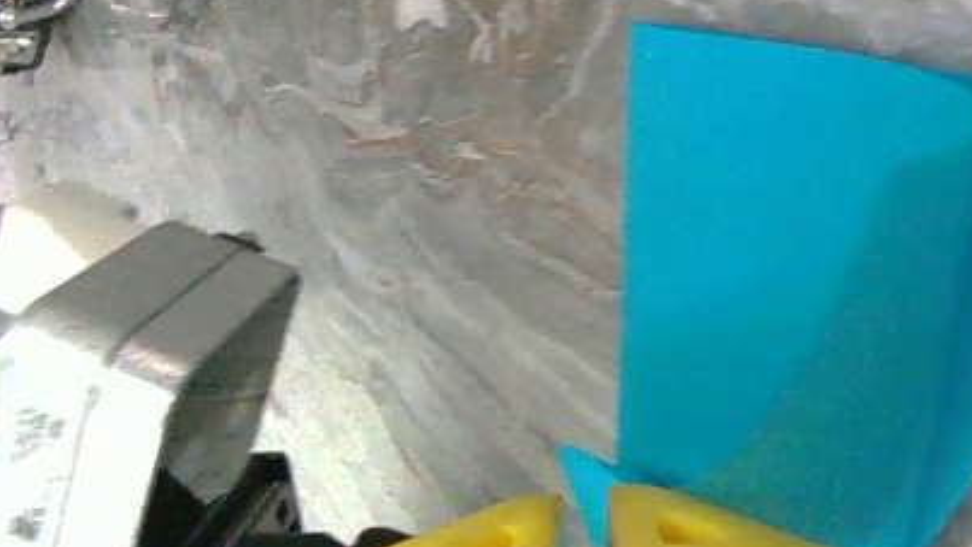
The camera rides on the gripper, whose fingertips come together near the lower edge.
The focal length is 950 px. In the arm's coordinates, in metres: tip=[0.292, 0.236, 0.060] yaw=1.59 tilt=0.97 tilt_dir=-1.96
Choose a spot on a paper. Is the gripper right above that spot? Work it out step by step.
Paper: at (792, 251)
Where the gripper would land: (862, 429)
Offset right in the picture ~ -0.012 m
Offset up in the picture ~ 0.021 m
Picture right, in the arm's axes = (cos(yaw), sin(yaw)) = (cos(1.59), sin(1.59)) = (-0.019, 1.000)
Picture up, in the arm's axes = (-sin(yaw), cos(yaw)) = (-1.000, -0.019)
Move = offset right * picture right + offset up * picture up = -0.012 * (-0.019, 1.000) + 0.021 * (-1.000, -0.019) = (-0.021, -0.012) m
New position = tip + move = (0.292, 0.236) + (-0.021, -0.012) = (0.271, 0.224) m
Distance to move = sqrt((-0.021)**2 + (-0.012)**2) = 0.024 m
Lined up (within 0.02 m)? 0.024 >= 0.02, so no
